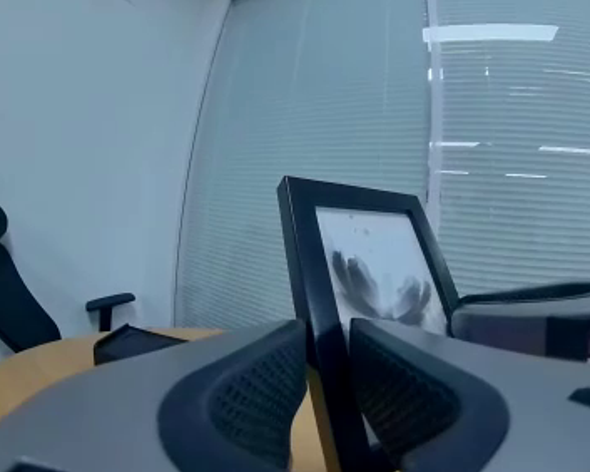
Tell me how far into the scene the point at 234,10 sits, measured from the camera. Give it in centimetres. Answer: 115.8
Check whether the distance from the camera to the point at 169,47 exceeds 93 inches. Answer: No.
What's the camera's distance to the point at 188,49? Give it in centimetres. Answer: 129.2
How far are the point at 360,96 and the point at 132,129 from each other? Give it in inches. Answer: 46.1
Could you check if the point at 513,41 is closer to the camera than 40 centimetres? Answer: No.
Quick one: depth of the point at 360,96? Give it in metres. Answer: 0.805
